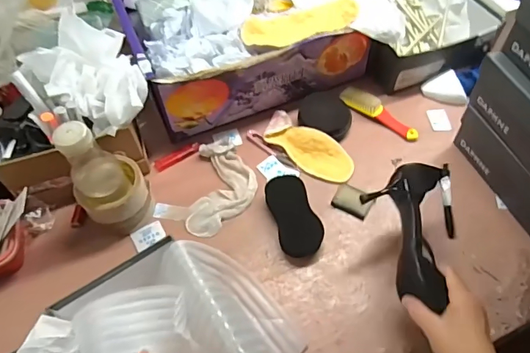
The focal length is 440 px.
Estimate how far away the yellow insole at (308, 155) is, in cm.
72.8
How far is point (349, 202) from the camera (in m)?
0.69
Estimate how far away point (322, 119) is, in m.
0.76
